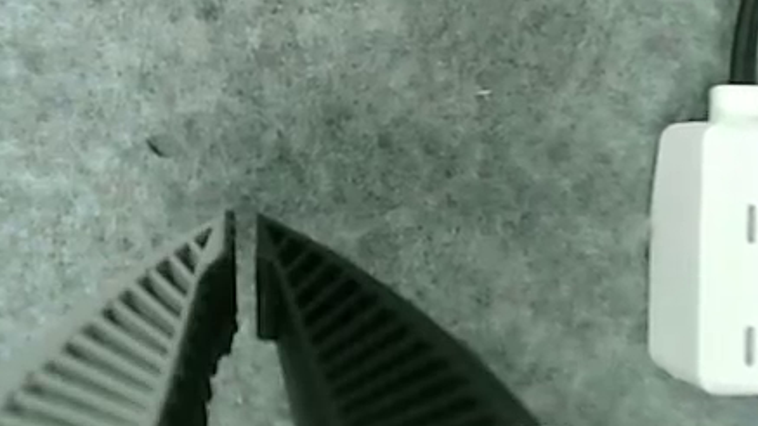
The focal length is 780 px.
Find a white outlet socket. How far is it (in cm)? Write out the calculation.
Pixel: (746, 260)
Endpoints: (750, 87), (750, 393)
Size in the image = 393 − 87 = 306 px
Actual size ≈ 5.6 cm
Distance from the camera = focal length × actual size / size in the image = 780 × 5.6 / 306 = 14.3 cm
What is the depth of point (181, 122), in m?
0.145
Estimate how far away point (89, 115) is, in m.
0.143
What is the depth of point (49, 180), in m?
0.142
